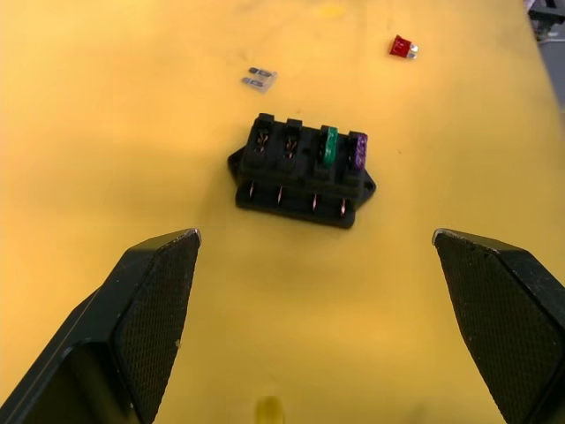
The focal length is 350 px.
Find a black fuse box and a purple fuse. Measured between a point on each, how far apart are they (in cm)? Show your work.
Black fuse box: at (297, 171), depth ≈ 17.1 cm
Purple fuse: at (359, 156), depth ≈ 16.7 cm
Difference in the image plane ≈ 3.1 cm
Depth difference = 17.1 − 16.7 = 0.4 cm
Distance = √(difference in the image plane² + depth difference²) = √(3.1² + 0.4²) = 3.1 cm
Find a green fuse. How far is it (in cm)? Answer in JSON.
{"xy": [328, 158], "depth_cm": 16.7}
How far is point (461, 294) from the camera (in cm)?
8.9
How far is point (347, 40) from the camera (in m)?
0.260
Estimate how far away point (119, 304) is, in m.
0.062
